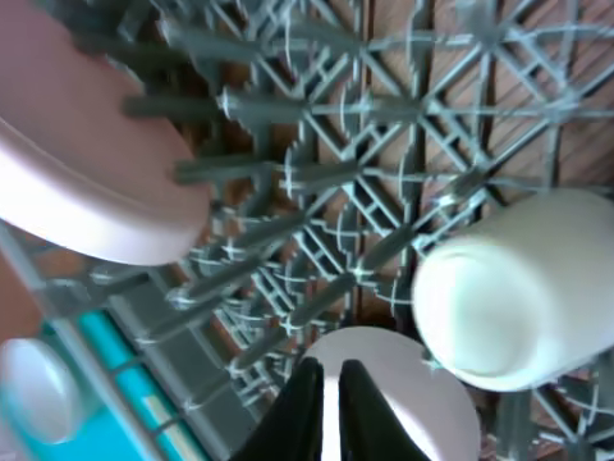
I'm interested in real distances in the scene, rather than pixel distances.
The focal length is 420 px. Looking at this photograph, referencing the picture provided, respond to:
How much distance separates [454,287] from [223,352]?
0.26 m

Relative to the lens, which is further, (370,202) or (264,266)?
(264,266)

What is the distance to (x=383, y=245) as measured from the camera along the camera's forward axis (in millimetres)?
246

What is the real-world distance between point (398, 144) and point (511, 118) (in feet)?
0.21

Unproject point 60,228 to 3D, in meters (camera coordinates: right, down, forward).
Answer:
(-0.102, -0.001, 0.177)

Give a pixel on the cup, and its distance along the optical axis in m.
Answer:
(537, 300), 0.145 m

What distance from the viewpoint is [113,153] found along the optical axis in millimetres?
216

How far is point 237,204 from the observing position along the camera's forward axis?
32.8cm

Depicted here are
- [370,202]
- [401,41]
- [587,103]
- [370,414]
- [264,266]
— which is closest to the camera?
[370,414]

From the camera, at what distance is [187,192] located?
25.1cm

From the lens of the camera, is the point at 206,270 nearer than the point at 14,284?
Yes

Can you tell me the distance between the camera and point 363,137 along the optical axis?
0.26 m

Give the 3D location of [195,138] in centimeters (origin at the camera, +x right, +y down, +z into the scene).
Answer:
(-8.5, -7.0, 32.2)

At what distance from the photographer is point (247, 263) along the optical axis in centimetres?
31.0

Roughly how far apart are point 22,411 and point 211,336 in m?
0.23

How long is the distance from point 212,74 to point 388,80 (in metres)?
0.13

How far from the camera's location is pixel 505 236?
0.16m

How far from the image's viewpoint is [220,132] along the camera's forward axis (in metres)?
0.32
